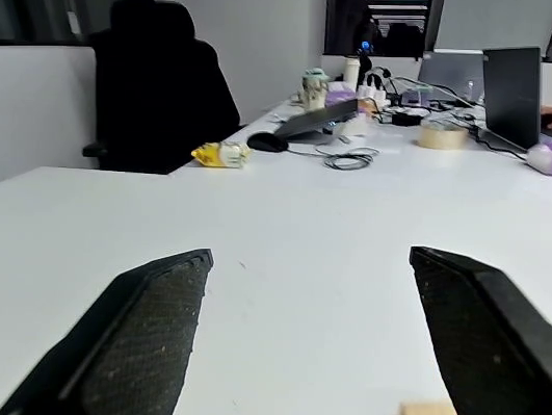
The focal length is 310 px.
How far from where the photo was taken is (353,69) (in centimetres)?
163.8

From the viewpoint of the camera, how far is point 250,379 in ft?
0.673

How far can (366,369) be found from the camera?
0.681 ft

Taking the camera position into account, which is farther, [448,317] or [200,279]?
[200,279]

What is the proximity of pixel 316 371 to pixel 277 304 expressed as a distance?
0.075 metres

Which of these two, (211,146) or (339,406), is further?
(211,146)

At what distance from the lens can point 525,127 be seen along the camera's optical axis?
0.758 m

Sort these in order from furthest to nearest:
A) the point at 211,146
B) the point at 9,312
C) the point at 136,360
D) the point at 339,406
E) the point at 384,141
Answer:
1. the point at 384,141
2. the point at 211,146
3. the point at 9,312
4. the point at 339,406
5. the point at 136,360

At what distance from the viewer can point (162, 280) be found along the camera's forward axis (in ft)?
0.238

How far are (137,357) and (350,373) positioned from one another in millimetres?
184

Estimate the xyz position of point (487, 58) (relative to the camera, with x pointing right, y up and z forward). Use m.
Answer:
(0.602, 0.423, 0.896)

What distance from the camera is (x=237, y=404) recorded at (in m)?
0.190

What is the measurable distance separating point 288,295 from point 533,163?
0.649 m

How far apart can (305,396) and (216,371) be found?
63 mm

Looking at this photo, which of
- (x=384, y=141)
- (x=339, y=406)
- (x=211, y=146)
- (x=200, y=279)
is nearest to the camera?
(x=200, y=279)

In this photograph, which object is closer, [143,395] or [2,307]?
[143,395]

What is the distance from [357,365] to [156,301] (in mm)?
188

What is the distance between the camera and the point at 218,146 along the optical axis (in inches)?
24.22

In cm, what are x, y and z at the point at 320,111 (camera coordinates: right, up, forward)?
(13.5, 28.3, 96.0)

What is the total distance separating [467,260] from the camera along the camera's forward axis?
0.075 m

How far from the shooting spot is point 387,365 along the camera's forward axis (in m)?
0.210

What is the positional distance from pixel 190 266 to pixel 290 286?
0.218m

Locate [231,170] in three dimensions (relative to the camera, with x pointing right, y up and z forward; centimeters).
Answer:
(-8.3, 7.0, 61.4)
